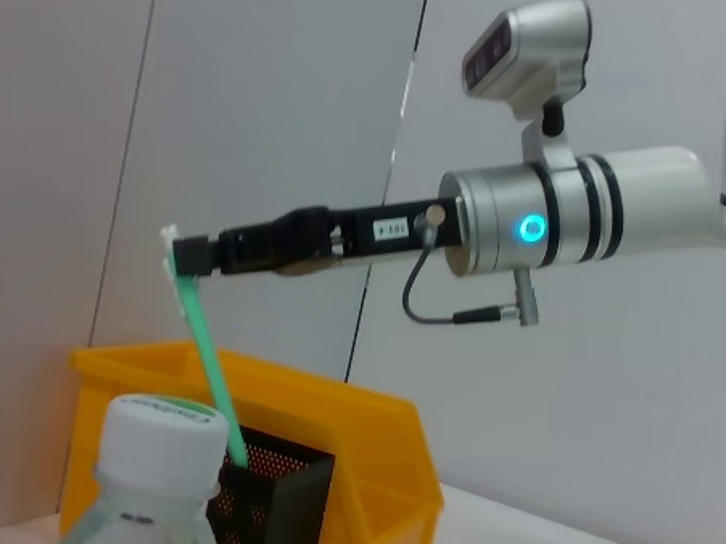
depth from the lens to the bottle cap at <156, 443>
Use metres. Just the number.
0.239

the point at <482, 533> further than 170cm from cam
No.

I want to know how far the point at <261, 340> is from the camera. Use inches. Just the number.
34.0

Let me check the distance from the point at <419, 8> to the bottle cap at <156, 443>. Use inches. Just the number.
33.4

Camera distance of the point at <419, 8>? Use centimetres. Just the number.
101.8

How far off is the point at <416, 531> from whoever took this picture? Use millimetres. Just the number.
621

